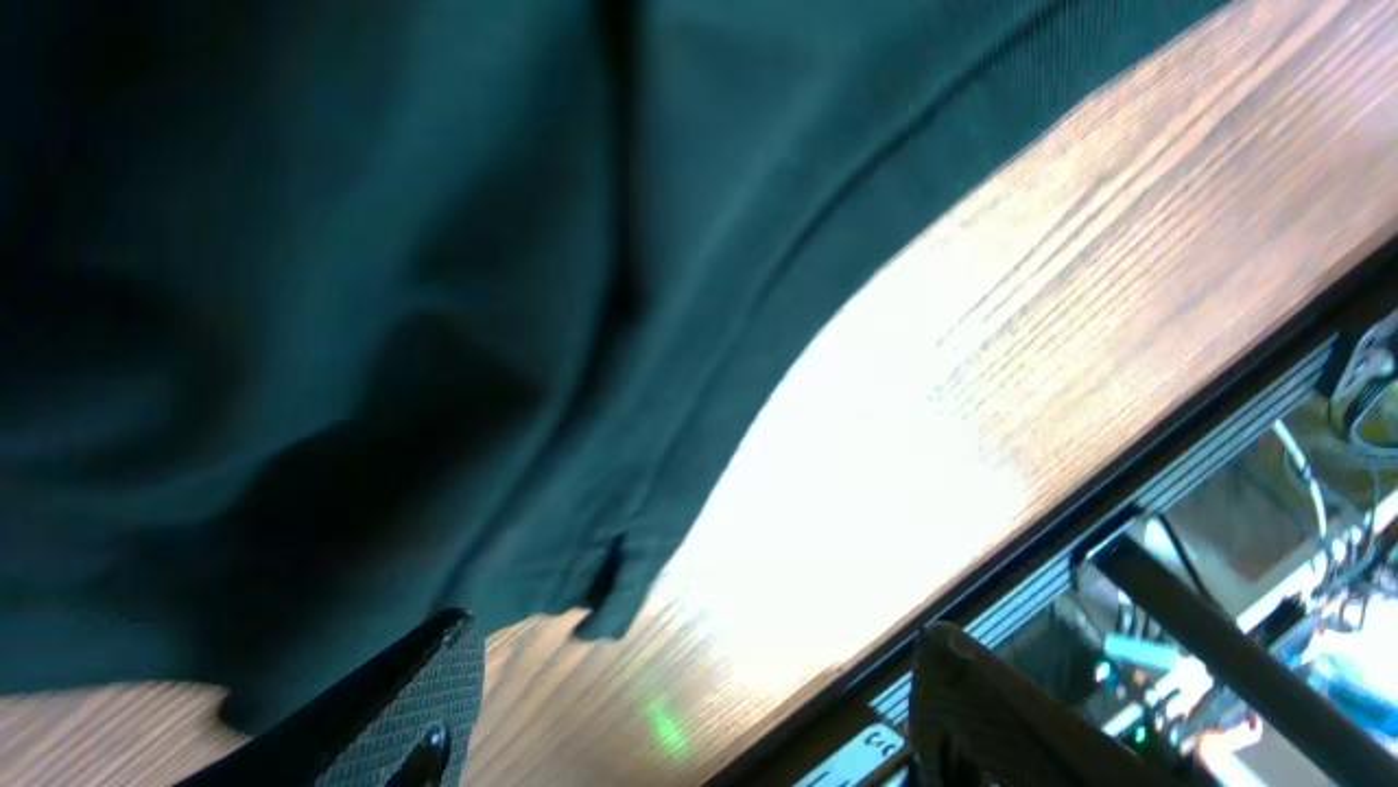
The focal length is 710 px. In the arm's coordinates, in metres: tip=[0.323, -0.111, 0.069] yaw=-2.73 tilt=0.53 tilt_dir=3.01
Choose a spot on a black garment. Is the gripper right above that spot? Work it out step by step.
Black garment: pixel (444, 243)
Going straight down, the gripper lands at: (553, 380)
Error right in the image ~ -0.012 m
Error up in the image ~ 0.025 m
Image right, in the arm's axes = (cos(yaw), sin(yaw)) = (cos(-2.73), sin(-2.73)) = (-0.916, -0.400)
Image up, in the arm's axes = (-sin(yaw), cos(yaw)) = (0.400, -0.916)
Move = error right * image right + error up * image up = -0.012 * (-0.916, -0.400) + 0.025 * (0.400, -0.916) = (0.021, -0.018) m
Goal = tip + move = (0.323, -0.111) + (0.021, -0.018) = (0.344, -0.129) m
Length of the move = sqrt(0.021**2 + (-0.018)**2) = 0.028 m
Lined up (within 0.02 m)? 0.028 >= 0.02, so no
